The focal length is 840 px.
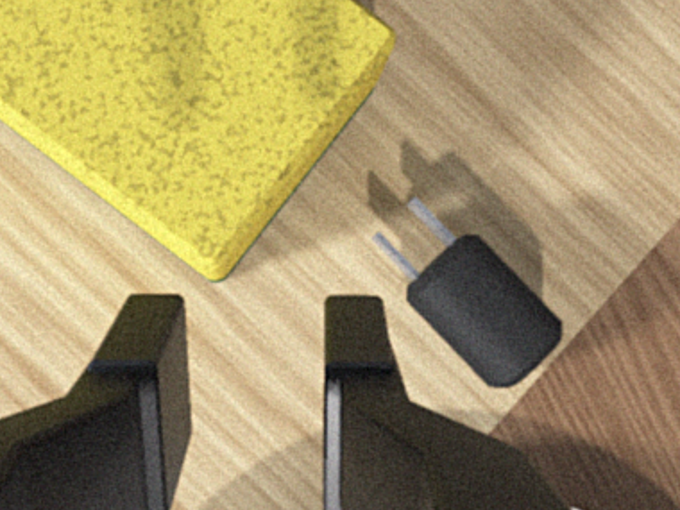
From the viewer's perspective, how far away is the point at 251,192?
0.18m

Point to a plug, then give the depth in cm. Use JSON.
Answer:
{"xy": [478, 305], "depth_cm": 19.9}

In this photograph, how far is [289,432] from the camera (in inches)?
8.35

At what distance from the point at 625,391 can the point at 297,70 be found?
120 millimetres

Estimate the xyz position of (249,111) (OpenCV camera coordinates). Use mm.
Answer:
(-20, -32, 184)

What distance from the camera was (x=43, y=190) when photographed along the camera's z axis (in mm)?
213

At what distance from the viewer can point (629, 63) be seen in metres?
0.23

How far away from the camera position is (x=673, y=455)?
0.22 meters

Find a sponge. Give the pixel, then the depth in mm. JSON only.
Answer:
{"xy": [124, 27], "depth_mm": 183}

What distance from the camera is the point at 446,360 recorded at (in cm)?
21.9

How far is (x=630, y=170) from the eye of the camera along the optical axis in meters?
0.23

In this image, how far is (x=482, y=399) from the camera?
0.22m

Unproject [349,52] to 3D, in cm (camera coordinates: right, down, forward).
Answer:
(0.2, -4.5, 18.8)
